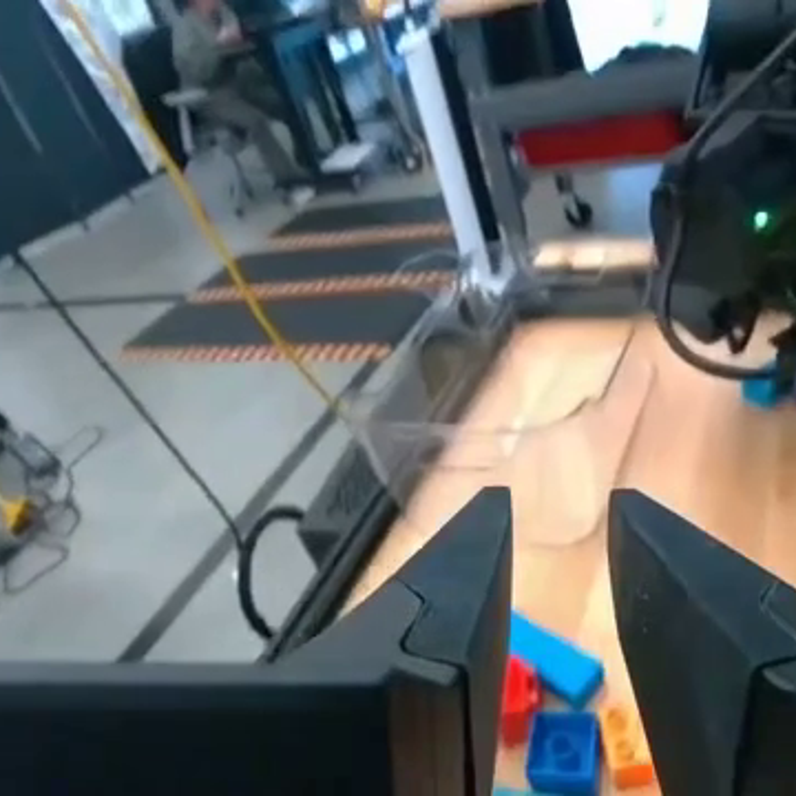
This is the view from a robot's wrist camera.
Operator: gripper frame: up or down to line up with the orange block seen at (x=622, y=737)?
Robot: For pointing at the orange block seen at (x=622, y=737), the required vertical shift in the end effector's frame is down.
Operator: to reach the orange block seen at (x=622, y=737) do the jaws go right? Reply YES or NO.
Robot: YES
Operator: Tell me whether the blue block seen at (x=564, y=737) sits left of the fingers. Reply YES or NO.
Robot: NO
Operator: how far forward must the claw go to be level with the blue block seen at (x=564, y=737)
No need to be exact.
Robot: The blue block seen at (x=564, y=737) is 17 cm ahead.
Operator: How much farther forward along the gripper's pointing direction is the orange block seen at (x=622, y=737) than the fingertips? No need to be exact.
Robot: Still 17 cm.
